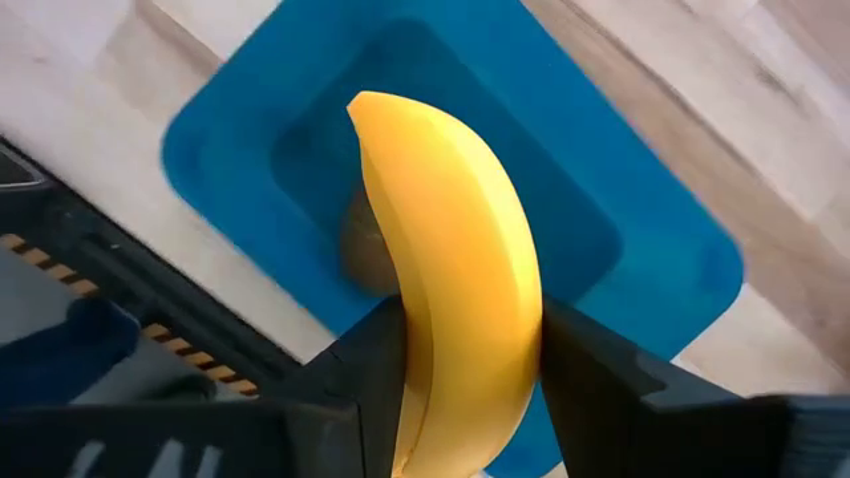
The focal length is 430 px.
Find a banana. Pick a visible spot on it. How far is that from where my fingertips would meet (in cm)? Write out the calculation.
Where the fingertips would meet: at (475, 314), depth: about 10.9 cm
Banana: at (444, 201), depth: about 8.4 cm
Forward = object depth - fingertip depth = 8.4 - 10.9 = -2.5 cm
Right of the fingertips: about -0.8 cm
Down from the fingertips: about -2.6 cm
Straight-line distance = sqrt(forward^2 + right^2 + down^2) = sqrt((-2.5)^2 + (-0.8)^2 + (-2.6)^2) = 3.7 cm
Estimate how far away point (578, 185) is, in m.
0.216
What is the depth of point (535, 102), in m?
0.209
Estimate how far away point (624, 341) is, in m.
0.077
